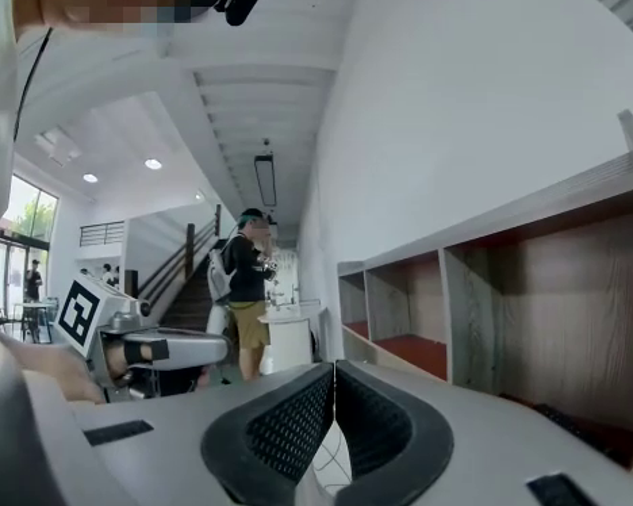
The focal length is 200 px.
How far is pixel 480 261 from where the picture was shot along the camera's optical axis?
0.271 m

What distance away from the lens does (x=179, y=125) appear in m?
1.558

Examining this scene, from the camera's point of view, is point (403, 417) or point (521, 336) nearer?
point (403, 417)

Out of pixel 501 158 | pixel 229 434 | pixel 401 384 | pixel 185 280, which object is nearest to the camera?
pixel 229 434

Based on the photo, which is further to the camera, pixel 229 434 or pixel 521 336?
pixel 521 336

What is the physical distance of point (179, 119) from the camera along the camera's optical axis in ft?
4.971

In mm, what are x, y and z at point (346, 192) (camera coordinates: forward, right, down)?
(1204, 180, -367)

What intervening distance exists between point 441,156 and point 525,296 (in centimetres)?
37.3

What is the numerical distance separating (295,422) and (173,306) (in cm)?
481.7

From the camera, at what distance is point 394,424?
0.190 feet

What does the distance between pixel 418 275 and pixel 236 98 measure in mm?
2139

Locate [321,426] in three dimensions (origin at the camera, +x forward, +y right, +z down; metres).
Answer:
(0.088, 0.000, 0.091)

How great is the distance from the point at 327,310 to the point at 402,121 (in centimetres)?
156.3

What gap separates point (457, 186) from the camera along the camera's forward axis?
1.247ft

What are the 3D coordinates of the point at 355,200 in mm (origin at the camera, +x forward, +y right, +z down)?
(1061, 203, -280)

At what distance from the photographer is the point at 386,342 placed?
505 millimetres

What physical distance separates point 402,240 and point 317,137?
6.757 feet

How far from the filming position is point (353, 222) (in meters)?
1.090

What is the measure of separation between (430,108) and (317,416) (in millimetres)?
661

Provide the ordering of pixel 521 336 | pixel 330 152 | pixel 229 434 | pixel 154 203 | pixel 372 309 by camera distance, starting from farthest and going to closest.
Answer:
pixel 154 203
pixel 330 152
pixel 372 309
pixel 521 336
pixel 229 434

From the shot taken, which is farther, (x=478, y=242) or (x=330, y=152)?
(x=330, y=152)

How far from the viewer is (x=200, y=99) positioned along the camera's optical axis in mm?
1532

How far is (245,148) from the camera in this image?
7.744 feet
